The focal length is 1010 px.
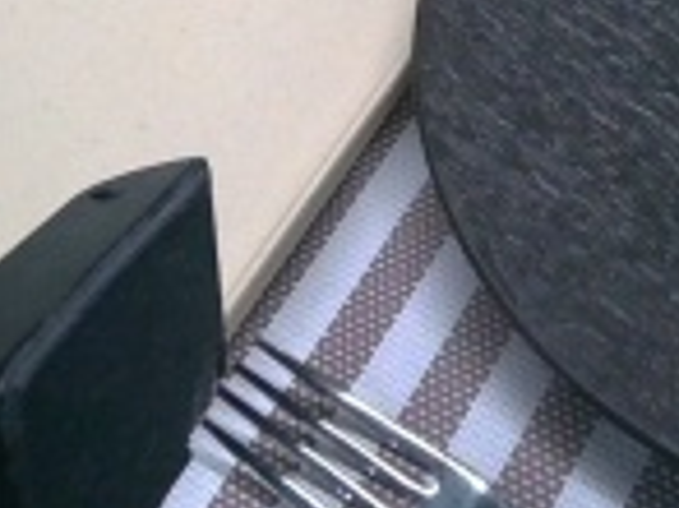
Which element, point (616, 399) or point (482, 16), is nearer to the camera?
point (616, 399)

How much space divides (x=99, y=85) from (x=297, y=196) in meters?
0.069

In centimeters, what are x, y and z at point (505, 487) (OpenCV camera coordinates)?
(3.1, 4.3, 18.7)

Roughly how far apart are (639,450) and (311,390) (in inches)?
2.52

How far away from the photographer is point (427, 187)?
21.6 cm

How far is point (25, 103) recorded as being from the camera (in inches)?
9.98

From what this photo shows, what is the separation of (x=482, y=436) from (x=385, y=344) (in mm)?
27

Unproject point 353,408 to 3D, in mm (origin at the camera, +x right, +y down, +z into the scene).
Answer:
(4, 29, 199)

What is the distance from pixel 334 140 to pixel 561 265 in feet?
0.219

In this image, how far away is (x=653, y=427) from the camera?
6.35 inches

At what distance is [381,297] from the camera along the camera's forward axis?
0.686 ft

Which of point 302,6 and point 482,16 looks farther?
point 302,6

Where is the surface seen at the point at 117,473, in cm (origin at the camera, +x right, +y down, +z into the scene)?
(-1.6, 1.7, 8.4)

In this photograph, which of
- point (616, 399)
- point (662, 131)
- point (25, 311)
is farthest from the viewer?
point (662, 131)

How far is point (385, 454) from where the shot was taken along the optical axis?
194mm

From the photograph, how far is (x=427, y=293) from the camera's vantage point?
207mm

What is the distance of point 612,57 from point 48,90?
135 mm

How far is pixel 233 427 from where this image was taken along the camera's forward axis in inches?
8.07

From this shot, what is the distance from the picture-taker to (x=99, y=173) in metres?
0.239

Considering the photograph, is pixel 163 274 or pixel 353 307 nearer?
pixel 163 274

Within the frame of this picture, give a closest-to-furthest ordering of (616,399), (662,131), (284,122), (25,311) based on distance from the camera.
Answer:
1. (25,311)
2. (616,399)
3. (662,131)
4. (284,122)

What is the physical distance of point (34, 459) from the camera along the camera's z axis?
7.2 cm

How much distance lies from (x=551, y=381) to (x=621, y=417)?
3.0 centimetres
